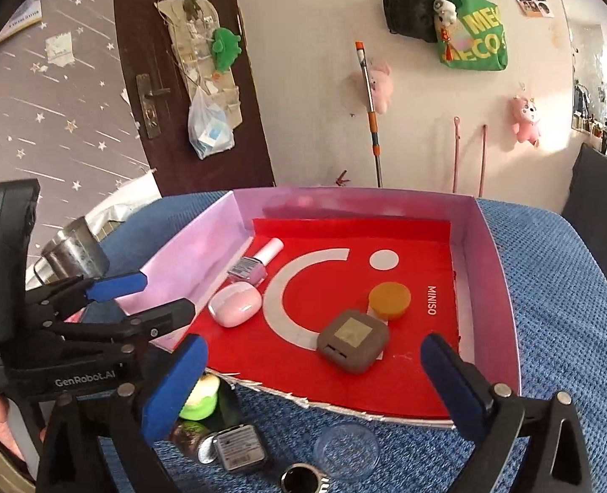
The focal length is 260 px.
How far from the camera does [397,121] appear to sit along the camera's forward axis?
3.624 ft

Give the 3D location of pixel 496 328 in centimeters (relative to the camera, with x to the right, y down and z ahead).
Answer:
(13.1, 5.4, 13.3)

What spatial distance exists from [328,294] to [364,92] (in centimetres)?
114.8

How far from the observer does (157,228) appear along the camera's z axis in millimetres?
482

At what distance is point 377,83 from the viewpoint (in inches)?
38.08

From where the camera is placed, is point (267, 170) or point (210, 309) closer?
point (210, 309)

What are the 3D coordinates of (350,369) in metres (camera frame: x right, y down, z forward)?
(0.035, 0.090, 0.173)

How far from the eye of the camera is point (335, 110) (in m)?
1.210

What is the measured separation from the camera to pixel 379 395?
0.526ft

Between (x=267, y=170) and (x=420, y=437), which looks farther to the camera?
(x=267, y=170)

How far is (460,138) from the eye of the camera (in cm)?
101.9

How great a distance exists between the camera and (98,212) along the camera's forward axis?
582 millimetres

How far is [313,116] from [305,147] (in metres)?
0.201

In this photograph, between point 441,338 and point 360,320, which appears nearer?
point 441,338

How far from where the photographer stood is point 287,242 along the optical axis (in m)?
0.341

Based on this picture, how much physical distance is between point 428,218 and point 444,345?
0.217 m

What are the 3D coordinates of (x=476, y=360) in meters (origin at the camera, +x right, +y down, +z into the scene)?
(0.136, 0.089, 0.156)

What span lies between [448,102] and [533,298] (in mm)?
1146

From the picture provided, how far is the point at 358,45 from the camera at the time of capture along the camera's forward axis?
2.882ft

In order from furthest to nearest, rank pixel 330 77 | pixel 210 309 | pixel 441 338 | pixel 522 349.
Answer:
pixel 330 77
pixel 210 309
pixel 522 349
pixel 441 338

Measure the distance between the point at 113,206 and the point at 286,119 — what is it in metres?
1.052

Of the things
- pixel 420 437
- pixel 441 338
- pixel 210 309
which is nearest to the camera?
pixel 441 338

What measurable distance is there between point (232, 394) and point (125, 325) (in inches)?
4.03
